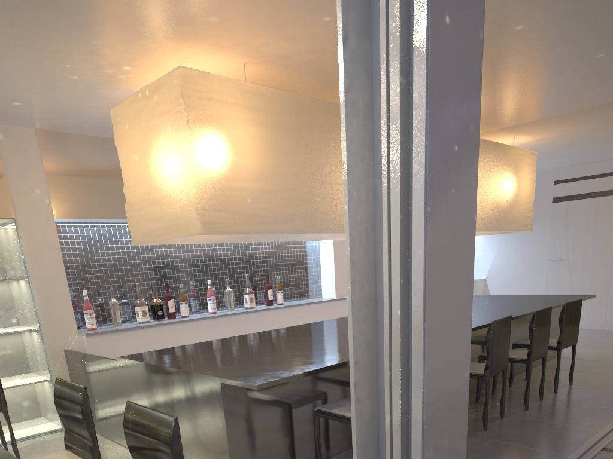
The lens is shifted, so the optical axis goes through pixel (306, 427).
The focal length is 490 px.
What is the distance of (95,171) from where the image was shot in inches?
84.1

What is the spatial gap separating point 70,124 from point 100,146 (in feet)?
0.69

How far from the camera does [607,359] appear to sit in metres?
2.92

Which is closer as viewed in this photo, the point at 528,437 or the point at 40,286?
the point at 528,437

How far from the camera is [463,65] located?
2.33 ft

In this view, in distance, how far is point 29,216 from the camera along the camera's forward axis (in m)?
2.00

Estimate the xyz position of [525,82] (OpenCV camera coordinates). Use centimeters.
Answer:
(80, -126, 180)

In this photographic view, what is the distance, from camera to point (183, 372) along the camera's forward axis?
4.83 ft

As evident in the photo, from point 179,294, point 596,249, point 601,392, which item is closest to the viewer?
point 601,392

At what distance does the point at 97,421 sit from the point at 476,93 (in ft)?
6.09

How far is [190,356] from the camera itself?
5.59 feet

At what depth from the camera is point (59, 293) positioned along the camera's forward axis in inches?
83.9

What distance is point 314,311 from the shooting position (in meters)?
3.09

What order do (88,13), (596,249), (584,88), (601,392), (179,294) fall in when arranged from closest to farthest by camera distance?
(88,13) < (584,88) < (601,392) < (179,294) < (596,249)

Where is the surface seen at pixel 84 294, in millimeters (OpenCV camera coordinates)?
(-1008, -601, 2233)

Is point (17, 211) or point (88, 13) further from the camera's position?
point (17, 211)

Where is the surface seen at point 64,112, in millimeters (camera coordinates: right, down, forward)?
(-875, -1144, 1784)

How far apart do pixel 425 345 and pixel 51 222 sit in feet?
6.35

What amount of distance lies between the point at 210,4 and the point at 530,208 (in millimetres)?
2296

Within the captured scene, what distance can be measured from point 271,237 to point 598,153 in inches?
102

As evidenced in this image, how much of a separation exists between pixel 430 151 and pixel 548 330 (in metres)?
1.65

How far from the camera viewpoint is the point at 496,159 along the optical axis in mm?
2482

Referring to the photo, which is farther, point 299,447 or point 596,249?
point 596,249
